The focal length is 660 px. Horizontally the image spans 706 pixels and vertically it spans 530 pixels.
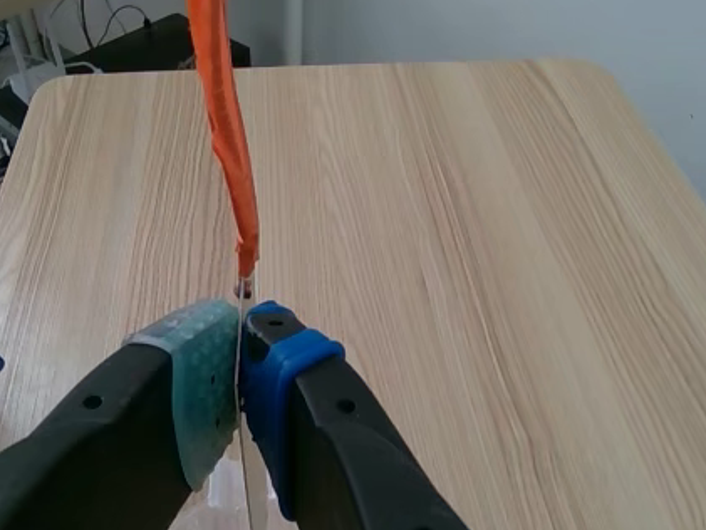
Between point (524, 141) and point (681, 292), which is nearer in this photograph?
point (681, 292)

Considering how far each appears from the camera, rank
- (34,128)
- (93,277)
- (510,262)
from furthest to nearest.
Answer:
(34,128)
(510,262)
(93,277)

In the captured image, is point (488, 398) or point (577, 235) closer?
point (488, 398)

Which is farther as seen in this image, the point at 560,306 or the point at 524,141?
the point at 524,141

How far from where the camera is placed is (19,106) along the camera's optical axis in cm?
113.0

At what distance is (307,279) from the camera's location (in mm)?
505

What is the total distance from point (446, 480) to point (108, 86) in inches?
21.06

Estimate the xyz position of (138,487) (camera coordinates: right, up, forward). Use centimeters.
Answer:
(-3.0, -3.1, 8.8)

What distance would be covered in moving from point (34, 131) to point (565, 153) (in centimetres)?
51.0

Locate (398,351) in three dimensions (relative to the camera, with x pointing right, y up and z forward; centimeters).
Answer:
(3.1, -6.1, 46.2)

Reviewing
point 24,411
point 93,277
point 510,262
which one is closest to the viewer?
point 24,411

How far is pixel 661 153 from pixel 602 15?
0.425 metres

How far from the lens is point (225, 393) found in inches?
4.60

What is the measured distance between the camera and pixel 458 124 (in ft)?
2.187

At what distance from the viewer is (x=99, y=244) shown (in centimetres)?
51.9

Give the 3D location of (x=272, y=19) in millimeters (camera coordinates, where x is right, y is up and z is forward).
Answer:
(-183, 549, 1502)

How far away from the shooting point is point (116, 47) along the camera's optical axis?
1.290 meters

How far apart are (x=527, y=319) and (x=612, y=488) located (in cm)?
13.7

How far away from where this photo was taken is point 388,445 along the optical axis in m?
0.079

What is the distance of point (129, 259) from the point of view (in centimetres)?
50.8

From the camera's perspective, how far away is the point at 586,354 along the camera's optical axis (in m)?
0.471

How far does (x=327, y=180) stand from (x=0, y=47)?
82.61 inches

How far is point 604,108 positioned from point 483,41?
513 mm
